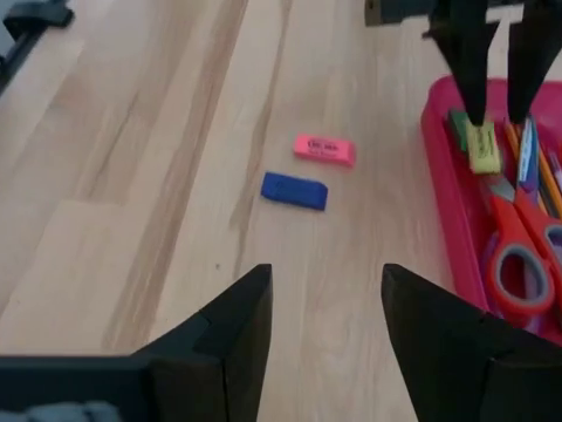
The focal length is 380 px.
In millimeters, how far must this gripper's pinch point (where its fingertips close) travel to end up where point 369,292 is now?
156

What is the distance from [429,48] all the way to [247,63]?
188 mm

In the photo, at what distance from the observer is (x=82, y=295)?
0.806ft

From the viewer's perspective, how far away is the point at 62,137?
310 mm

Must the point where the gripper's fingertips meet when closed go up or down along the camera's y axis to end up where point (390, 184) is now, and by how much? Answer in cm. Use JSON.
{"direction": "up", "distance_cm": 4.0}

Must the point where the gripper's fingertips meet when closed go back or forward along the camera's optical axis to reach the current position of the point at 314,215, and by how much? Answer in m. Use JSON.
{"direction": "forward", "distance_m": 0.174}

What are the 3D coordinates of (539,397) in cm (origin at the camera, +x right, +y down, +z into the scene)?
(3.3, 2.4, 4.7)

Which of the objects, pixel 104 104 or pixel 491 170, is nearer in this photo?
pixel 491 170

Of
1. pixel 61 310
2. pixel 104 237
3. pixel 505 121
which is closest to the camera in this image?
pixel 61 310

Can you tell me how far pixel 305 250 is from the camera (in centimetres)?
26.8

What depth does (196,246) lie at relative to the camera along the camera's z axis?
10.47 inches

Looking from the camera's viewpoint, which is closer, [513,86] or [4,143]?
[513,86]

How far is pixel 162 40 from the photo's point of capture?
37.6 cm

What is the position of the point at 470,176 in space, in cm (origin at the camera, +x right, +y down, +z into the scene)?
(15.3, -2.8, 30.1)

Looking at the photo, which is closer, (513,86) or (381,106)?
(513,86)

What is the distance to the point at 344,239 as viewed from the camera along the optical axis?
0.273 m

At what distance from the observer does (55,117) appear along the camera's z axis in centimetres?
32.0

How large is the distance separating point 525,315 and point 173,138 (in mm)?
280

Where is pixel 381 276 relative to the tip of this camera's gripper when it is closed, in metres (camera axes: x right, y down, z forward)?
(0.056, 0.026, 0.151)

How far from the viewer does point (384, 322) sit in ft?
0.800

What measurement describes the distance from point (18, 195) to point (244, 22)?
26.5cm

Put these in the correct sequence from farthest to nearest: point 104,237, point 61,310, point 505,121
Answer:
point 505,121 > point 104,237 > point 61,310

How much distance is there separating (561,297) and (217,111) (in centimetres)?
28.6

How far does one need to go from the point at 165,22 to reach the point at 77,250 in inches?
10.01

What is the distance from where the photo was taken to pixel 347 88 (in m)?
0.351

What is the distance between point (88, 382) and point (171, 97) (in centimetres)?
33.2

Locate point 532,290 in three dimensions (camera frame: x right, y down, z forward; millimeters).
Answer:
(159, 50, 234)
